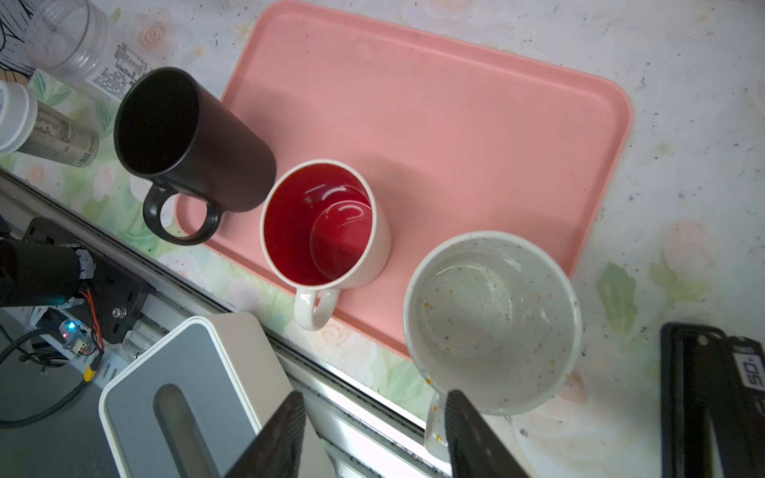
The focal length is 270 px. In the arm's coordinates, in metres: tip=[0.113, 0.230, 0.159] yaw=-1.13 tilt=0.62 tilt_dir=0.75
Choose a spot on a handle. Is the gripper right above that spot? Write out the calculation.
Handle: at (160, 193)
Going straight down, the gripper lands at: (407, 333)
Gap right in the image: about -0.185 m
Gap up in the image: about 0.108 m
Image right, in the arm's axes = (cos(yaw), sin(yaw)) = (cos(-1.13), sin(-1.13)) = (0.427, -0.904)
Image up, in the arm's axes = (-sin(yaw), cos(yaw)) = (0.904, 0.427)
Move = gap right * image right + gap up * image up = -0.185 * (0.427, -0.904) + 0.108 * (0.904, 0.427) = (0.019, 0.213) m
Goal = tip + move = (0.113, 0.230) + (0.019, 0.213) = (0.132, 0.443) m
Distance to move = sqrt(0.019^2 + 0.213^2) = 0.214 m
Lined up (within 0.02 m)? 0.214 >= 0.02, so no
